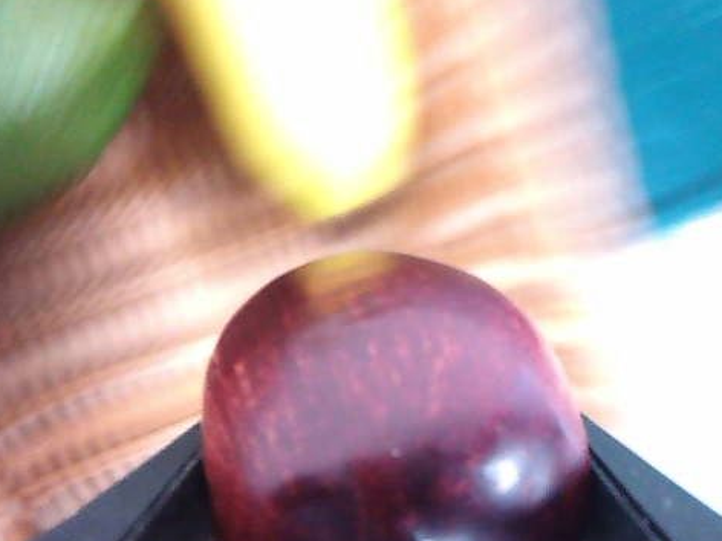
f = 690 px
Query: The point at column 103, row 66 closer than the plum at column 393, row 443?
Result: no
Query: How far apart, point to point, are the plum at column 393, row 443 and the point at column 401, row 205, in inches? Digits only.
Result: 4.9
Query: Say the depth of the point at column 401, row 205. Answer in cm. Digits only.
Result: 21.0
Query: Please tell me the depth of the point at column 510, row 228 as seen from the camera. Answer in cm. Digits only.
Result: 18.3
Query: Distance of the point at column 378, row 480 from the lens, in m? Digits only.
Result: 0.093
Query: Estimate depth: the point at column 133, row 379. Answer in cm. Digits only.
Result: 20.9
